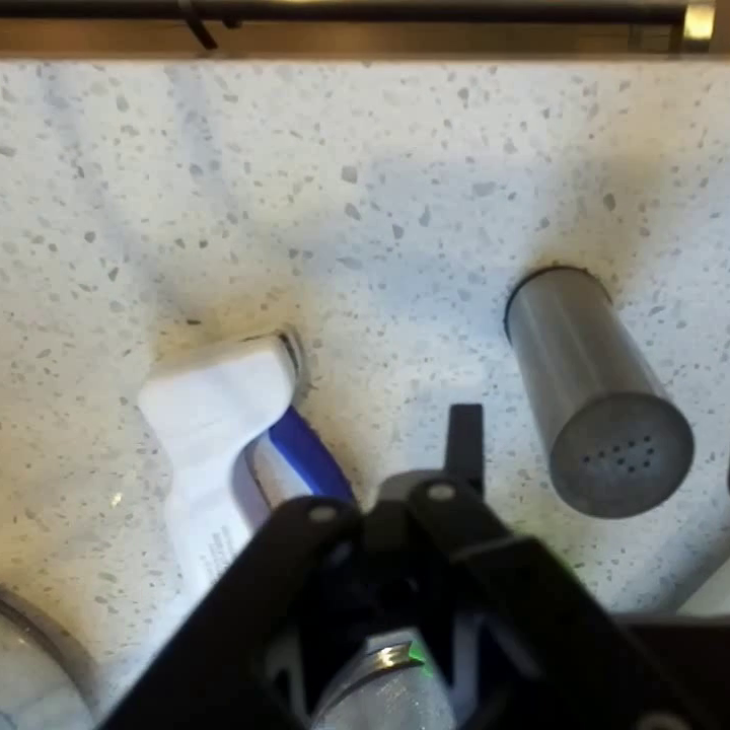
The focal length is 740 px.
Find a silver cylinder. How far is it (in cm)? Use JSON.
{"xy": [611, 424], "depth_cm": 15.6}
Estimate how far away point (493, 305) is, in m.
0.23
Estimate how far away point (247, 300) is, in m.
0.22
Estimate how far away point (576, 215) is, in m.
0.22
